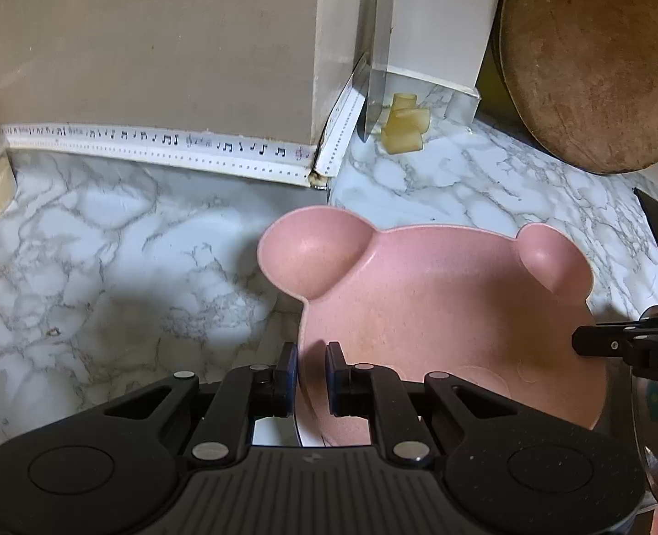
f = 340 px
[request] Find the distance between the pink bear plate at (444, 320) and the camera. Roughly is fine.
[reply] 20 cm
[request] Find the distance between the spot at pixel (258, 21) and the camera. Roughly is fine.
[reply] 16 cm
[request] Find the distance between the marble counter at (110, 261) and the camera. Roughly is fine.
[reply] 25 cm
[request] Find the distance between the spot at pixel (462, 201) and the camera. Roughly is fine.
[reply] 32 cm
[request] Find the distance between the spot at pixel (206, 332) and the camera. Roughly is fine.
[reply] 22 cm
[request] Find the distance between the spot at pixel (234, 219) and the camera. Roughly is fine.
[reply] 28 cm
